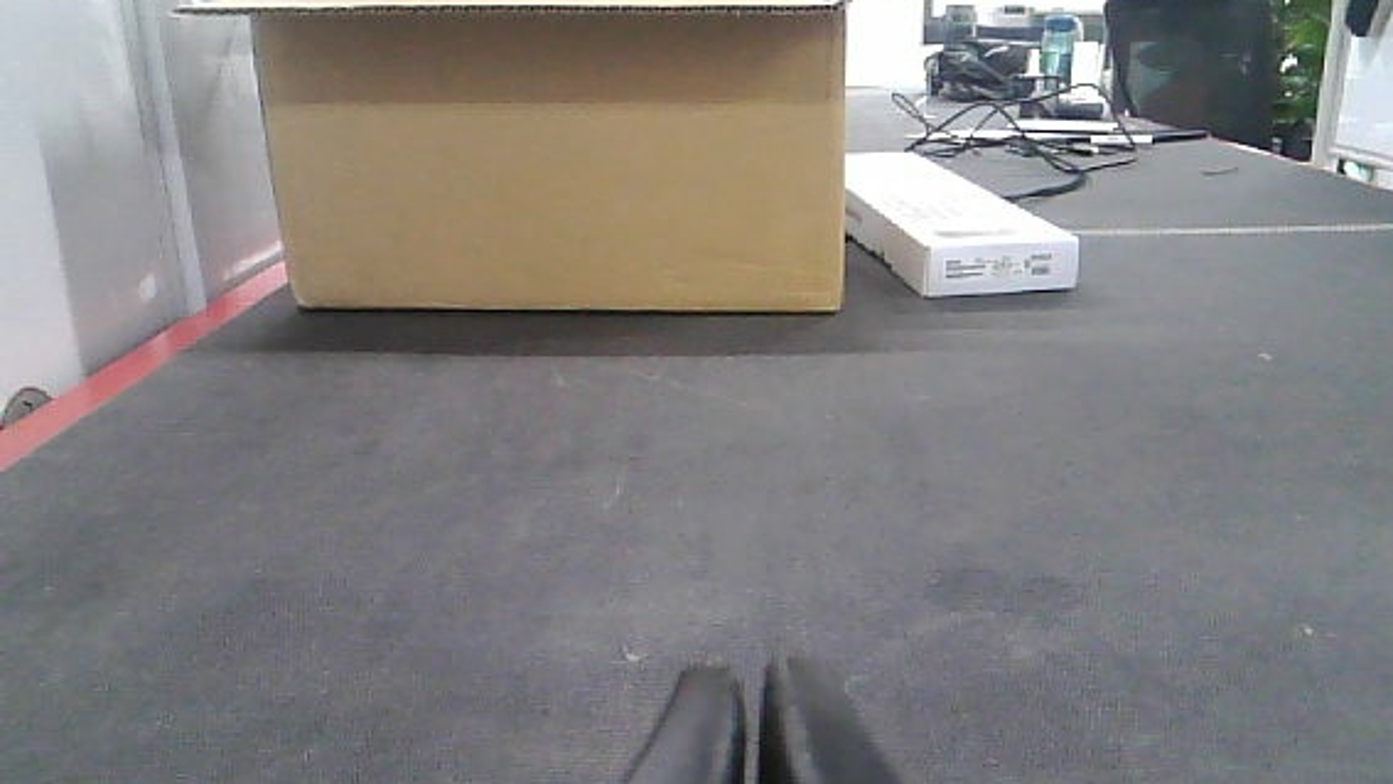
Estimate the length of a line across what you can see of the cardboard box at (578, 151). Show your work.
Actual size ≈ 44.5 cm
Endpoints: (271, 151), (843, 151)
Apparent size = 843 − 271 = 572 px
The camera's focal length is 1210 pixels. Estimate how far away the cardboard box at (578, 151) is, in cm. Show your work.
Depth = focal length × actual size / apparent size = 1210 × 44.5 / 572 = 94.1 cm
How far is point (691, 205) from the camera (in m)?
0.96
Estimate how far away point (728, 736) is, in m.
0.10
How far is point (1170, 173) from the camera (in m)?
1.72
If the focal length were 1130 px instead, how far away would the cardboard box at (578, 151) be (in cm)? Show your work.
Depth = focal length × actual size / apparent size = 1130 × 44.5 / 572 = 87.9 cm
